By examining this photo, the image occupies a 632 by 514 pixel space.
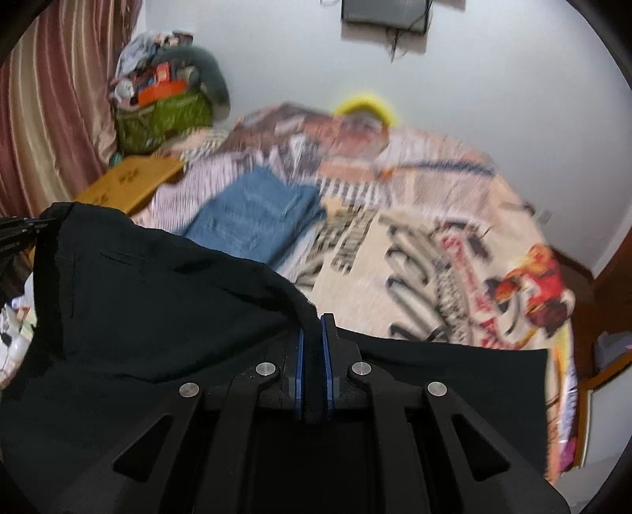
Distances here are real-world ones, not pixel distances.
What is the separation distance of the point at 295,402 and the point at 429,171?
1.498 feet

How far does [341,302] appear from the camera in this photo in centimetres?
22.8

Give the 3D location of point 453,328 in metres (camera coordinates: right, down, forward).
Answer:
(0.144, 0.065, 0.205)

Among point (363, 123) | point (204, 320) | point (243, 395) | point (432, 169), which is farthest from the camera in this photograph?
point (363, 123)

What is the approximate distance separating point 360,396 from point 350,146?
50.2cm

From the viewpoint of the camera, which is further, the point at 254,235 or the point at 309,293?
the point at 254,235

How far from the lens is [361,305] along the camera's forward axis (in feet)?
0.736

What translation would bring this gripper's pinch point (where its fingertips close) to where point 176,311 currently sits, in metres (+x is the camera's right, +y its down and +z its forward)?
(-0.081, -0.007, 0.002)

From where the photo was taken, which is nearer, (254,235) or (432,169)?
(254,235)

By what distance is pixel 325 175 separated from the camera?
451 millimetres

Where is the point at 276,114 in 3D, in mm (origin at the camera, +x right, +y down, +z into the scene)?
(-81, -375, 535)

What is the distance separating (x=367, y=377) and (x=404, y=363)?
0.068 metres

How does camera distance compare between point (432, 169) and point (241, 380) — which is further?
point (432, 169)

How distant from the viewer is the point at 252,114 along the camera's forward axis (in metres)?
0.575

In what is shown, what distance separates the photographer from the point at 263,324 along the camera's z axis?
125 millimetres

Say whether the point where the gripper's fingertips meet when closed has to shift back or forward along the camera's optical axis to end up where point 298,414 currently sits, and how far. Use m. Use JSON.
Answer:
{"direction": "back", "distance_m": 0.066}

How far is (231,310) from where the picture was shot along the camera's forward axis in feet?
0.431

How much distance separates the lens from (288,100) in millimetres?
1168

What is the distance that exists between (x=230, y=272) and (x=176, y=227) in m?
0.316

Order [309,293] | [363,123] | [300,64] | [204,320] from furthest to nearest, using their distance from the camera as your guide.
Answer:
[300,64], [363,123], [309,293], [204,320]

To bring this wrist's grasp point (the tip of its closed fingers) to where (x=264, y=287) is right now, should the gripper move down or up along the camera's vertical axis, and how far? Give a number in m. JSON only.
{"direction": "up", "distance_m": 0.023}

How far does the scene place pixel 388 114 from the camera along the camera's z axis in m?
1.038

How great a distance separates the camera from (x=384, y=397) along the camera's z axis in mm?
63

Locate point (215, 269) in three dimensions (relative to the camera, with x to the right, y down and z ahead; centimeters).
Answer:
(-5.6, 0.4, 14.0)

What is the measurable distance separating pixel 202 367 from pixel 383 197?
1.302 ft

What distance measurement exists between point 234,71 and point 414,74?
103.0cm

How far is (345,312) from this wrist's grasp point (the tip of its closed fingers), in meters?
0.098
